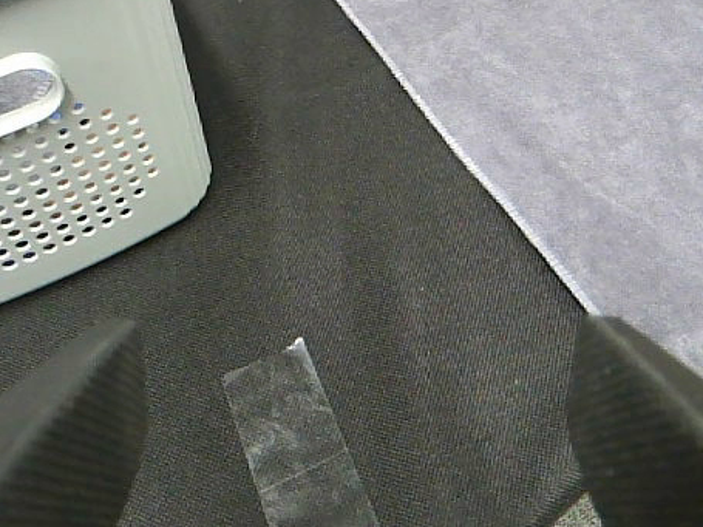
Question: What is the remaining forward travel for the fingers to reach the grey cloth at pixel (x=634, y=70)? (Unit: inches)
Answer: 16 inches

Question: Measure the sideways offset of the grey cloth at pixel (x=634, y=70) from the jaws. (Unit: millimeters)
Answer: right: 193 millimeters

